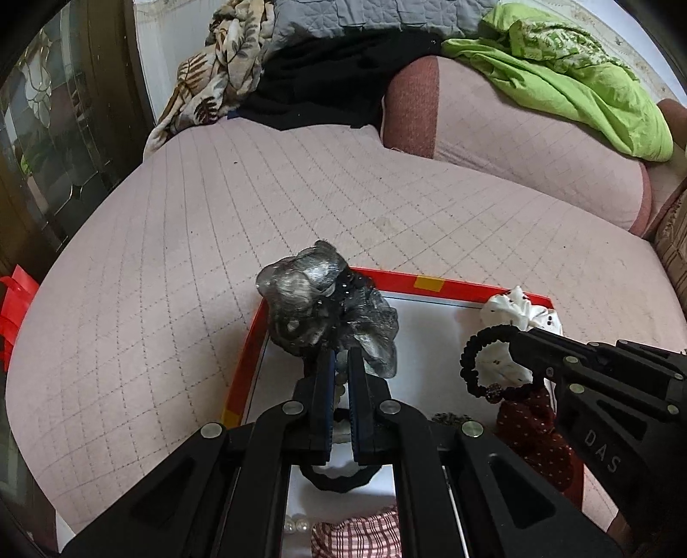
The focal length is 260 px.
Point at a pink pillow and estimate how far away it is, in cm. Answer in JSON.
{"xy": [515, 142], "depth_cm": 37.5}
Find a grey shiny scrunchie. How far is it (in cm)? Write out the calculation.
Pixel: (326, 309)
Endpoints: (275, 261), (386, 378)
Size in the image = sqrt((386 - 275)**2 + (378 - 261)**2) = 161 px
Actual size ~ 9.9 cm
Depth = focal length * actual size / size in the image = 260 * 9.9 / 161 = 16.0 cm
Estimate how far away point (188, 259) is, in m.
0.255
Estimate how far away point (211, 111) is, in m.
0.459
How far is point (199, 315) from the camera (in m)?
0.213
